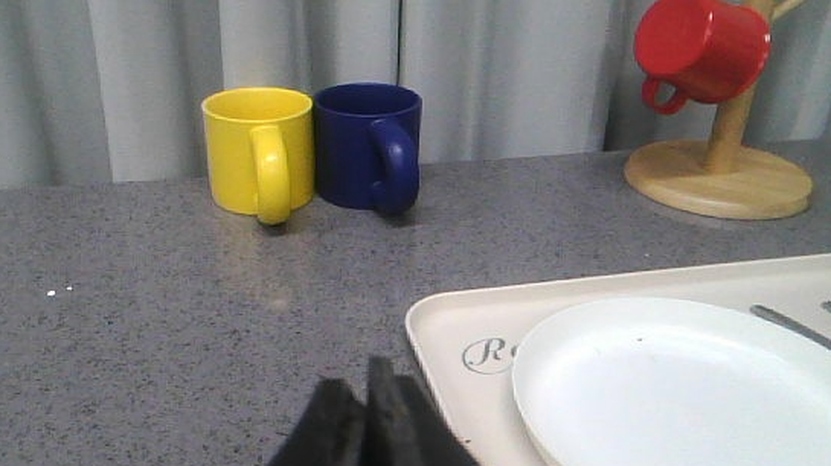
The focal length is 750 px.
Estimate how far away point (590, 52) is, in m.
0.67
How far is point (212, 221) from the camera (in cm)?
59.3
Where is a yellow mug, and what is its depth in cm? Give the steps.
Pixel: (258, 127)
Opposite edges: (208, 157), (313, 154)
Apparent size = √((313 - 208)² + (157 - 154)²) = 105 px
Real size ≈ 8.4 cm
Depth = focal length × real size / apparent size = 750 × 8.4 / 105 = 60.0 cm
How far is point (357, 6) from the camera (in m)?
0.62
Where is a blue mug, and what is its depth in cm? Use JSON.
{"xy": [366, 122], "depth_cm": 57.1}
